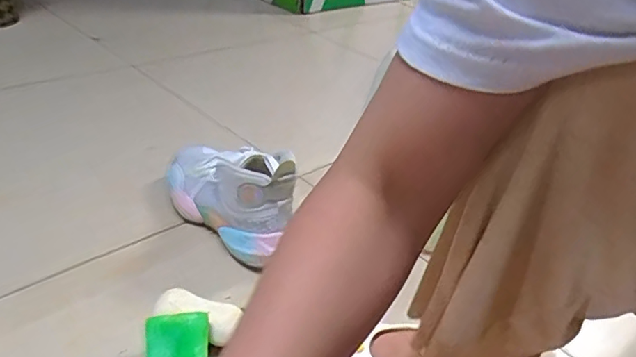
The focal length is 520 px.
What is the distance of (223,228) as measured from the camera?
0.738 meters

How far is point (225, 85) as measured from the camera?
1.525 metres

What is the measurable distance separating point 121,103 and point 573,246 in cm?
119.7

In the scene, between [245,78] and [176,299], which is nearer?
[176,299]

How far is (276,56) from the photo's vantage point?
65.67 inches

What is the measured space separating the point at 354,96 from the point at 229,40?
78.0 cm

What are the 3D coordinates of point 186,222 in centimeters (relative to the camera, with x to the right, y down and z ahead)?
(-19.9, 6.7, 79.5)

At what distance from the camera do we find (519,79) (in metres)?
0.239

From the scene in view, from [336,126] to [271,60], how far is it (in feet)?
1.850

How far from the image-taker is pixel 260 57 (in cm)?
160.9

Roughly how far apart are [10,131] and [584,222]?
1.243 meters

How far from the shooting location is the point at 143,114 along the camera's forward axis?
1.339m

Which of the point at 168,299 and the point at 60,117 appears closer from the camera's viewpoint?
the point at 168,299

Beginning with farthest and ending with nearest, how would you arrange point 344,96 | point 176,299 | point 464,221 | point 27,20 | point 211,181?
1. point 344,96
2. point 27,20
3. point 211,181
4. point 176,299
5. point 464,221

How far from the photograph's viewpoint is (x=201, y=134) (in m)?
1.511

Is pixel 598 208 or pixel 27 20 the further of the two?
pixel 27 20

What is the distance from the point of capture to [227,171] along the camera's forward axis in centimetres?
69.4

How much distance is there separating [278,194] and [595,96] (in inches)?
18.71

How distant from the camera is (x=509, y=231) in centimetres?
29.8

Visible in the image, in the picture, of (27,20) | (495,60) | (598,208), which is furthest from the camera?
(27,20)

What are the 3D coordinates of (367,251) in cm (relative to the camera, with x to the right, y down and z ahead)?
(2.7, 4.0, 28.4)

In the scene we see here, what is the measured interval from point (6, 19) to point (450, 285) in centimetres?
160.8

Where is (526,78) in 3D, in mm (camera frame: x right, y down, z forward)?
(95, -46, 238)
